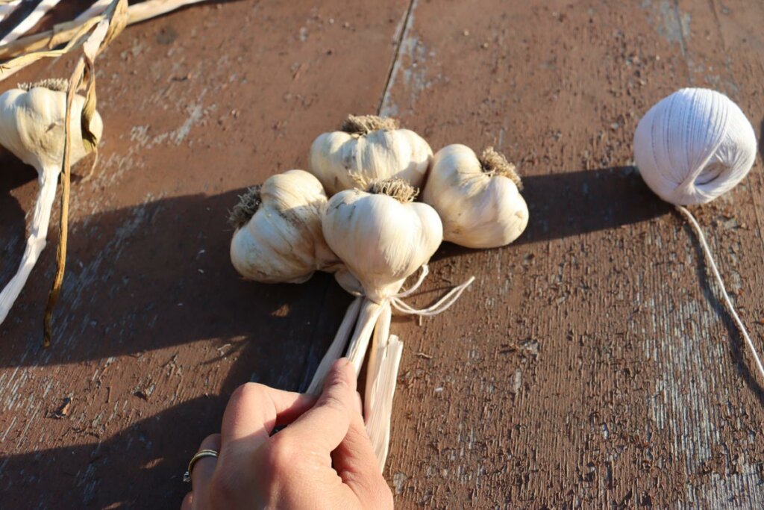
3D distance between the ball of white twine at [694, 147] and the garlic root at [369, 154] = 16 centimeters
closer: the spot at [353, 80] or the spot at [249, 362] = the spot at [249, 362]
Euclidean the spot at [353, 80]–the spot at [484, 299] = 18 centimeters
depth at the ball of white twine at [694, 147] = 45 centimeters
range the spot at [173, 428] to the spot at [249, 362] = 5 centimeters
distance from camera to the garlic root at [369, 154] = 45 centimeters
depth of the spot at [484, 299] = 46 centimeters
